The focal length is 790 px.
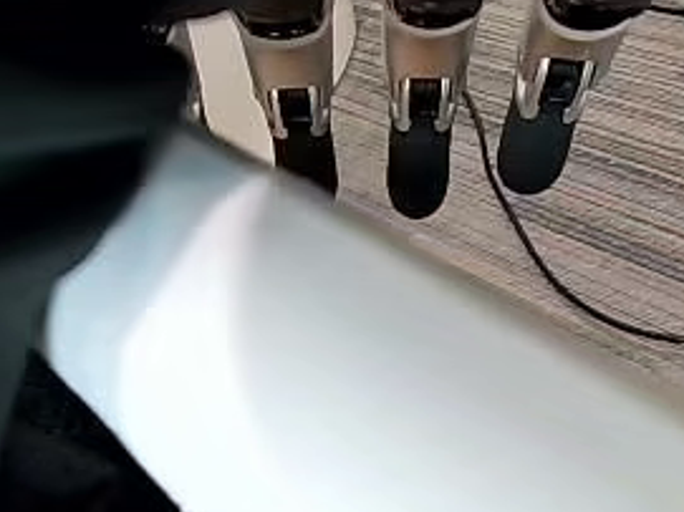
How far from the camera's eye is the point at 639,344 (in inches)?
19.82

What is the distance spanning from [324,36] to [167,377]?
95 millimetres

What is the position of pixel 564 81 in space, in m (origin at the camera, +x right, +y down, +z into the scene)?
(0.042, -0.032, 0.159)

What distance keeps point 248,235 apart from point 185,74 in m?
0.01

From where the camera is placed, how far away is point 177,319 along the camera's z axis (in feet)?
0.23

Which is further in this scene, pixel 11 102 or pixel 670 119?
pixel 670 119

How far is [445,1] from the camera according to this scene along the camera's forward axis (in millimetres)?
135

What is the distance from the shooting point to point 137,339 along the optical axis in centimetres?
7.3

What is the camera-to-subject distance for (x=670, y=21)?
0.63 m

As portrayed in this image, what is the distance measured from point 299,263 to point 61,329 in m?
0.03

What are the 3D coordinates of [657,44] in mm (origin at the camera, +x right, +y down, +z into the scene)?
(233, -153, 621)

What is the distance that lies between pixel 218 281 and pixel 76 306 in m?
0.02

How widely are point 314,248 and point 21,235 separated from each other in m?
0.02

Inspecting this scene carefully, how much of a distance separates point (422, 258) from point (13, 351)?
37 mm

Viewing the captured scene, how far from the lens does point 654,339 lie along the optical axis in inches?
19.68

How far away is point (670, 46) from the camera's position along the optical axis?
2.022 feet

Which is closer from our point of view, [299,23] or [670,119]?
[299,23]

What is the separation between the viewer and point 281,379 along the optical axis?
0.216 feet

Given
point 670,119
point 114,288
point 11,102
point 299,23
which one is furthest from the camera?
point 670,119

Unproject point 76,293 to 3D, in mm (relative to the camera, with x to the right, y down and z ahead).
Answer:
(-25, 4, 77)

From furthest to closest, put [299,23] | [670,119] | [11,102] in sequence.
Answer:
[670,119] > [299,23] > [11,102]

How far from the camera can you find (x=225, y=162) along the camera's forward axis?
0.07m
